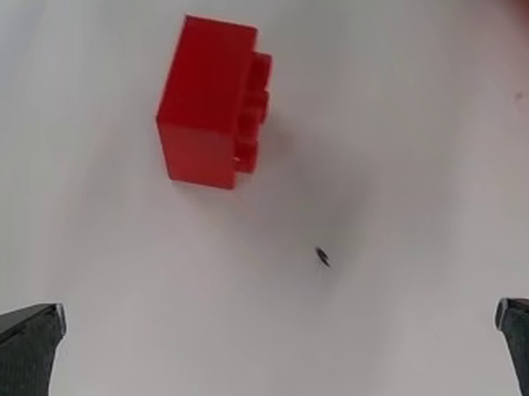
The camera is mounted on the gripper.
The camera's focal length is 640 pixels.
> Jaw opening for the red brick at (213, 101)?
0.026 metres
